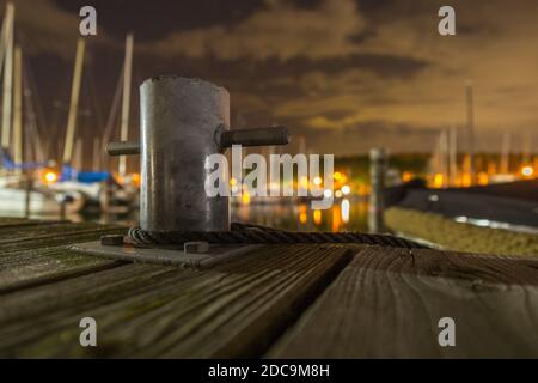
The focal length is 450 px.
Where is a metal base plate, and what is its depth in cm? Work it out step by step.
Pixel: (165, 253)
Opposite edges: (69, 248), (256, 248)
Apparent size = 256 - 69 = 187 px
Real size ≈ 18.8 cm
Distance = focal length × real size / apparent size = 450 × 18.8 / 187 = 45.2 cm
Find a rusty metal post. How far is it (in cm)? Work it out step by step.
Pixel: (185, 152)
Opposite edges: (176, 229), (195, 80)
Apparent size = √((195 - 176)² + (229 - 80)²) = 150 px
Real size ≈ 17.4 cm
Distance = focal length × real size / apparent size = 450 × 17.4 / 150 = 52.2 cm
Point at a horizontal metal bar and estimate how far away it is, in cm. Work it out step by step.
Pixel: (224, 139)
Opposite edges: (107, 149), (286, 134)
Apparent size = √((286 - 107)² + (149 - 134)²) = 180 px
Real size ≈ 20.1 cm
Distance = focal length × real size / apparent size = 450 × 20.1 / 180 = 50.2 cm
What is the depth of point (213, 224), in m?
0.538
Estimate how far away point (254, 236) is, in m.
0.530
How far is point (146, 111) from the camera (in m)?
0.541
